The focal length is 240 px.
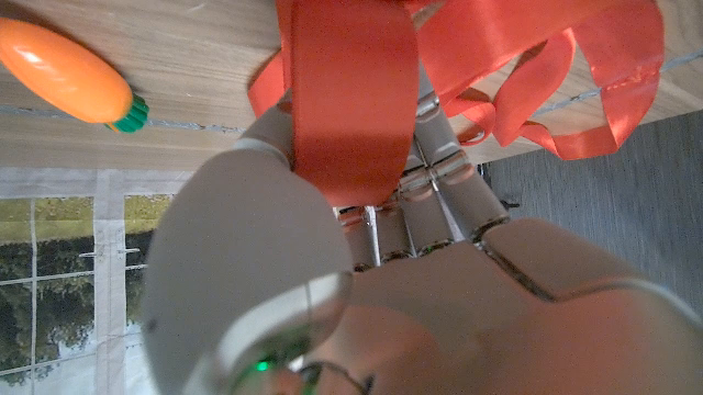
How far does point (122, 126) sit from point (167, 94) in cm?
4.3

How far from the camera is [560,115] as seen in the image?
0.322 metres

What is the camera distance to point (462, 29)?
132mm

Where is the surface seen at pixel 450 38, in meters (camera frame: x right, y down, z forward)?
(0.059, -0.086, 0.139)

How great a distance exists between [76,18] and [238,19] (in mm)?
87

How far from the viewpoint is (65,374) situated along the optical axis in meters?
0.410

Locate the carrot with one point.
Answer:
(71,71)

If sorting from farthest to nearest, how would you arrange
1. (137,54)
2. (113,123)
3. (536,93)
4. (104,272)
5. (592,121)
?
1. (104,272)
2. (592,121)
3. (536,93)
4. (113,123)
5. (137,54)

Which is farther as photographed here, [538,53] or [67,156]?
[67,156]

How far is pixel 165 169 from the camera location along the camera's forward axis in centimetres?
47.2

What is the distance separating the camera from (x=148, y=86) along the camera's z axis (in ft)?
0.657

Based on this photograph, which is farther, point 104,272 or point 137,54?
point 104,272

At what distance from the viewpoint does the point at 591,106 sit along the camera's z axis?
11.75 inches

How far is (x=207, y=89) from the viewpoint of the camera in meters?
0.210

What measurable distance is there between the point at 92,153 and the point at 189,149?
135 mm

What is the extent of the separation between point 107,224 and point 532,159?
1.707 metres

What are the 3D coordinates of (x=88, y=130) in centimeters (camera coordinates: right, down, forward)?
(-29.3, -7.7, 27.8)

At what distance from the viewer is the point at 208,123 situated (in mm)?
279
